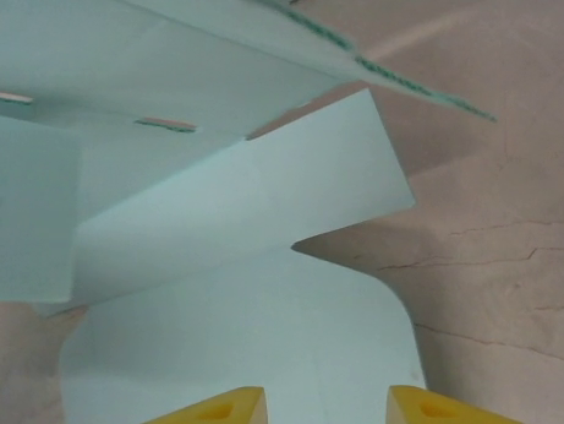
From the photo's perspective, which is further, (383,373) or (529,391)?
(383,373)

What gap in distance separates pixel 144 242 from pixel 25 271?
115 millimetres

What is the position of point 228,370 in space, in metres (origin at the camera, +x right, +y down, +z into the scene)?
(-0.022, 0.066, 0.200)

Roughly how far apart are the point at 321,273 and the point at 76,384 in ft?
0.536

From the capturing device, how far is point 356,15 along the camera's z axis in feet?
0.564

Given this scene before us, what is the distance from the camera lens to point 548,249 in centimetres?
13.4

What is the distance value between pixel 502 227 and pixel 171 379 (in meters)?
0.156

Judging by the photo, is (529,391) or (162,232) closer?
(529,391)

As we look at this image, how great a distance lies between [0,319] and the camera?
0.998 feet

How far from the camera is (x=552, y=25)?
136mm

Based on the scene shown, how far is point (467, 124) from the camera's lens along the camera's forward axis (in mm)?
149

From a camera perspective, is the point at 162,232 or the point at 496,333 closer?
the point at 496,333

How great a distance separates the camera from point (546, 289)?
13.4 cm

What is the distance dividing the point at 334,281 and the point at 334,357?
27 mm

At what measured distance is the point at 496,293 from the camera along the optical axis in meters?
0.142

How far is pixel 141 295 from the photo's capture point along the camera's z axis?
9.11 inches

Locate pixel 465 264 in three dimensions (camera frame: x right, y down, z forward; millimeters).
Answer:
(58, 16, 147)
